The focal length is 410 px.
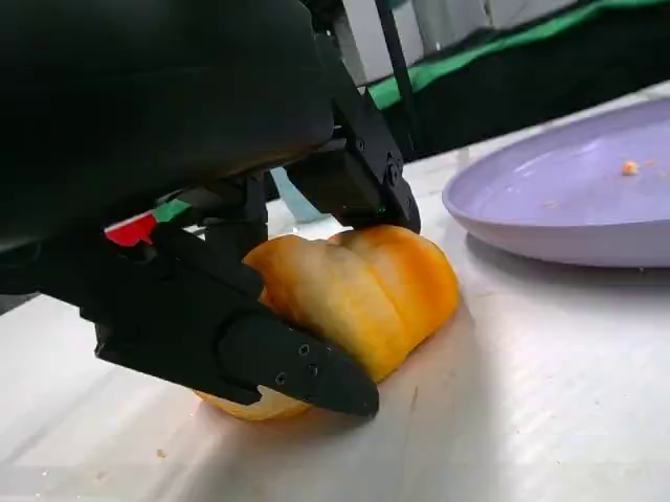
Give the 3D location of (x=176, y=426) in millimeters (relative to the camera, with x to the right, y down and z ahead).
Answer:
(-61, 65, 152)

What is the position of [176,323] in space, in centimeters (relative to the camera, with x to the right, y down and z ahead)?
(-3.4, 1.5, 8.4)

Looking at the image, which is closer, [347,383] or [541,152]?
[347,383]

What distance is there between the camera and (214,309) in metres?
0.089

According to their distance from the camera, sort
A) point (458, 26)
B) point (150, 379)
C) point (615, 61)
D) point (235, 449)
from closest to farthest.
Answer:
point (235, 449), point (150, 379), point (615, 61), point (458, 26)

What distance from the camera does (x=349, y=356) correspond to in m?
0.115

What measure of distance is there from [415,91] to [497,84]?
0.135 metres

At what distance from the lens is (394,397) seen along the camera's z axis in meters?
0.125

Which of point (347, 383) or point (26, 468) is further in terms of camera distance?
point (26, 468)

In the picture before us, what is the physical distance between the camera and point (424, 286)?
0.135 m

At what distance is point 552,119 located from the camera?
0.655 meters

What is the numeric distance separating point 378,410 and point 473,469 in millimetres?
34

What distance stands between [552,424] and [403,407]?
0.130ft

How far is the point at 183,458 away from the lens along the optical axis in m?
0.133

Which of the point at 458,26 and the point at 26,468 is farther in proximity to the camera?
the point at 458,26

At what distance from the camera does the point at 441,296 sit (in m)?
0.140

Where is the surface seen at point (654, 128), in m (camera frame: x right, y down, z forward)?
(0.184, -0.073, 0.238)

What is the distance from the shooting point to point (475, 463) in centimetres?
9.4

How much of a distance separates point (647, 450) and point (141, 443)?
15.3cm

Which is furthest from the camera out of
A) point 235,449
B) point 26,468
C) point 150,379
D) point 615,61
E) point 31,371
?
point 615,61

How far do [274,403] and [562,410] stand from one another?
0.078 metres

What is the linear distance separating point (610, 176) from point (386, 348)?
0.560ft

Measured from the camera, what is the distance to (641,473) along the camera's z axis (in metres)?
0.079
